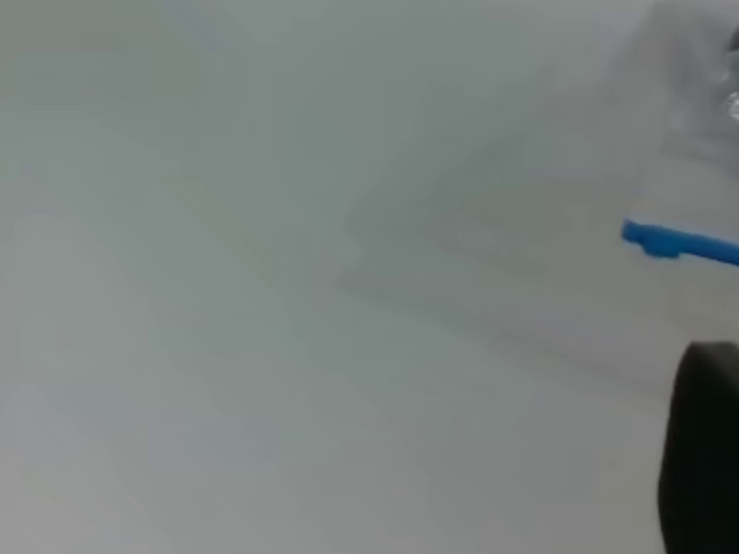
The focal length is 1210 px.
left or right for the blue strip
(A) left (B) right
B
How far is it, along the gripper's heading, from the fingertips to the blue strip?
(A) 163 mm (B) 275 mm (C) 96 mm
B
